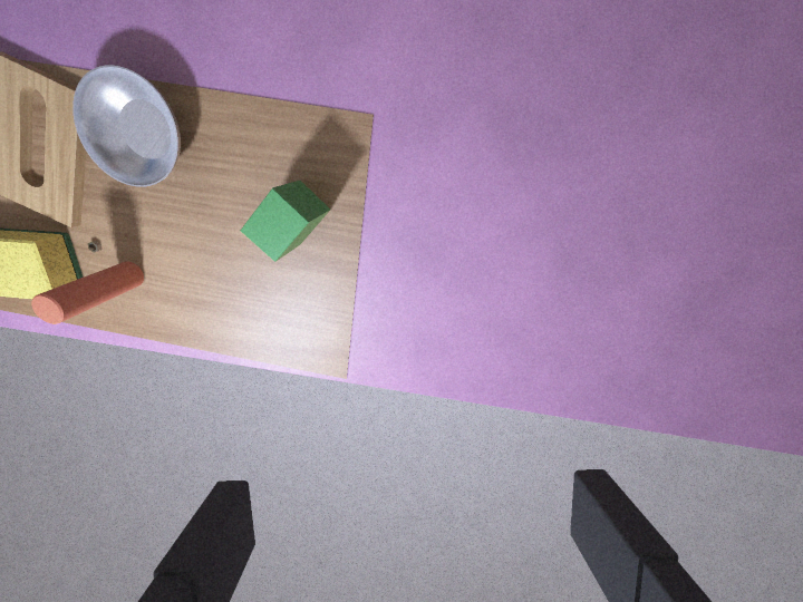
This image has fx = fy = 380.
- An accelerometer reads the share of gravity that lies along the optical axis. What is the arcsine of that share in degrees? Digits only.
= 66
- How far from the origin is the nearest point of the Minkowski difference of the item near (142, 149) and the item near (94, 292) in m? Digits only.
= 0.08
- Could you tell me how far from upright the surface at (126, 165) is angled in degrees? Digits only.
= 49
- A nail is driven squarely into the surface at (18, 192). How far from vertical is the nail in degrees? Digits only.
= 0
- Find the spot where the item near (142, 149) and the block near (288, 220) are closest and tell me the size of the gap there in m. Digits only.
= 0.08
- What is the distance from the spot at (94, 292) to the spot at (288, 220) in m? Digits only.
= 0.19
